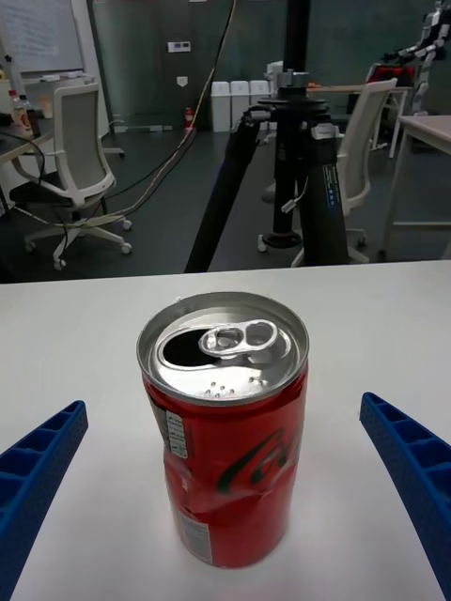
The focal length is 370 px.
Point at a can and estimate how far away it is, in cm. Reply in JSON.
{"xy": [227, 395], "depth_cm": 9.5}
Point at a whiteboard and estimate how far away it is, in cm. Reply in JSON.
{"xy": [33, 34], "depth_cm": 290.6}
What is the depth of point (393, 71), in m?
4.111
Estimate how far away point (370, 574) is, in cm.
14.6
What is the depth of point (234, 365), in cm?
10.6
